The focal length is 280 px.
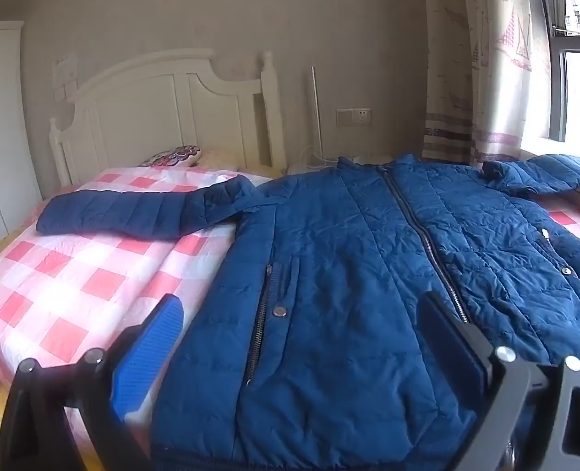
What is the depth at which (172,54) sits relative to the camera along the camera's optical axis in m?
1.056

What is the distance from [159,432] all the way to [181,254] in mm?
279

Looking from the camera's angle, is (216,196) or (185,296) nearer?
(185,296)

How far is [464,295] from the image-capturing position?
0.229 meters

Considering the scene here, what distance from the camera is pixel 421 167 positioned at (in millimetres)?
563

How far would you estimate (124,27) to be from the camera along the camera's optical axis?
38.94 inches

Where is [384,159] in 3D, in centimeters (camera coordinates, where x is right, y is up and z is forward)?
(44.1, 35.2, 123.4)

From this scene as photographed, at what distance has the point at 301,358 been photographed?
0.200 metres

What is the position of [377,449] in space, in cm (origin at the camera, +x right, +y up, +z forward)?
(5.0, -12.9, 12.7)

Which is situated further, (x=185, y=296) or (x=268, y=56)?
(x=268, y=56)

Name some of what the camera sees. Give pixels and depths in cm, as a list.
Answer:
- white headboard (163, 108): 119.4 cm
- blue quilted jacket (347, 235): 35.7 cm
- patterned pillow (173, 156): 104.3 cm

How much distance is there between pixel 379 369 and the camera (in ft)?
0.566

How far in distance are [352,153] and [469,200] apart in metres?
0.952

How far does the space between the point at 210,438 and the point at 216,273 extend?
201mm

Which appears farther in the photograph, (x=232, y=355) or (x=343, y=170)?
(x=343, y=170)

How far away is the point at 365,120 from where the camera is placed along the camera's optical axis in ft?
3.989

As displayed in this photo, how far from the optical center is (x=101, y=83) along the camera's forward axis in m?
1.105

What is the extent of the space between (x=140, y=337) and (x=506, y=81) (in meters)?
0.800
